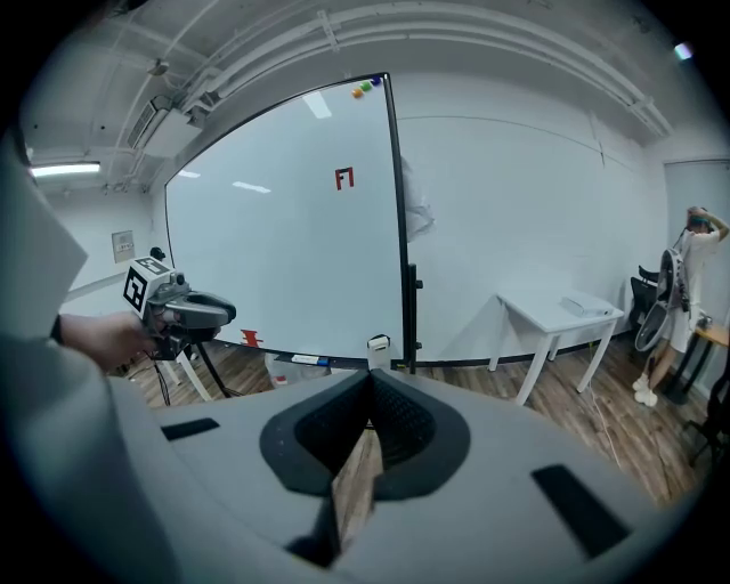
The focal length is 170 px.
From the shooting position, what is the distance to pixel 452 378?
1.36 metres

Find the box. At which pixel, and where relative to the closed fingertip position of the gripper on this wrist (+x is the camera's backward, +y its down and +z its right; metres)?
(378, 346), offset (-0.364, 0.112, 0.038)

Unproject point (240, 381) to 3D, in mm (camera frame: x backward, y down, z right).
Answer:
(-1466, 1008, -1366)

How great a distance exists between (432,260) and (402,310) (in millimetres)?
906

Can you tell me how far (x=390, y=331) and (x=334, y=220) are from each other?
1.194 ft

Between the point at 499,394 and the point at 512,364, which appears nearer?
the point at 499,394

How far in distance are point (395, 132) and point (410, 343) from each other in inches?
23.74

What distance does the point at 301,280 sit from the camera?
52.0cm

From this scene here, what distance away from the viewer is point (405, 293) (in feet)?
1.55

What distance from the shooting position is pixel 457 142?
3.187ft

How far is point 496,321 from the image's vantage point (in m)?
1.28

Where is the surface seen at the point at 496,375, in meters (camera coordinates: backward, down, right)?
(-1.262, 0.811, 1.192)

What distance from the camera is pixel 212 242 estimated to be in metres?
0.55

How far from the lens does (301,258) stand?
49.9 centimetres

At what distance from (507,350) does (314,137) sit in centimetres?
204.3

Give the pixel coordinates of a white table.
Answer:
(559, 314)

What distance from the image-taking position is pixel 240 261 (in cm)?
54.5

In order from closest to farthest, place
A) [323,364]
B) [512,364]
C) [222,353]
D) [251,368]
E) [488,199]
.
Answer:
[323,364]
[488,199]
[512,364]
[251,368]
[222,353]

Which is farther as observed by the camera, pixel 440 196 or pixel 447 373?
pixel 447 373
